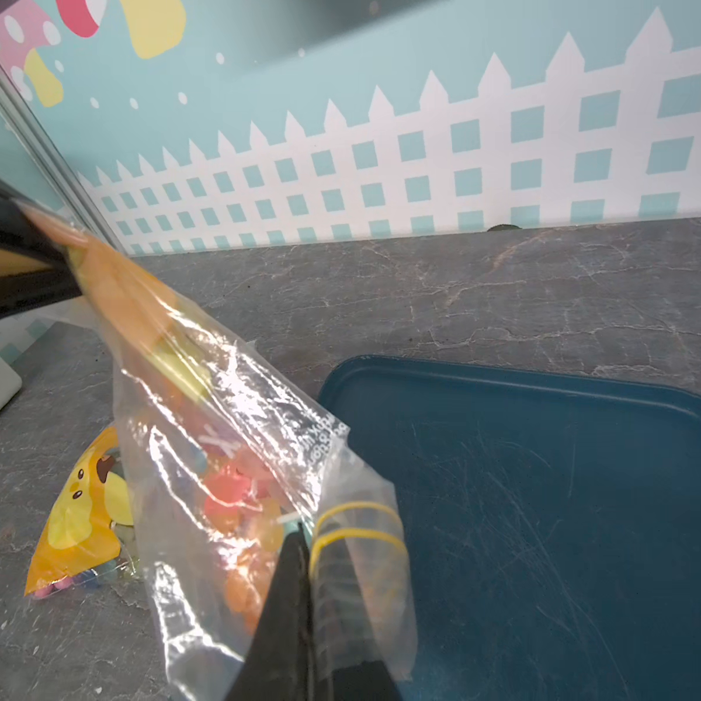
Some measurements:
In this image, is the blue tray at [603, 580] less than 500 mm from the tips of the fingers? Answer yes or no.
Yes

How far forward along the gripper's pointing direction does the ziploc bag at [232, 424] sit relative to the gripper's fingertips? [millimeters] Just the number.
32

Left or right of the claw is the ziploc bag at [232, 424]?
left

